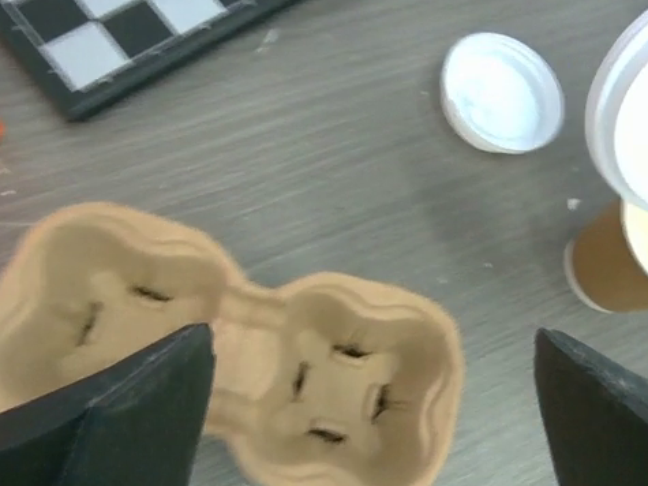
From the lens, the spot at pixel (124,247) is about 0.284 m away.
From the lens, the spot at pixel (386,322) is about 0.285 m away.
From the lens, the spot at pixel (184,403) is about 0.134 m away.
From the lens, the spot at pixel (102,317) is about 0.306 m away.
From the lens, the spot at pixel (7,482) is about 0.072 m away.
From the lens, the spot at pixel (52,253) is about 0.277 m away.
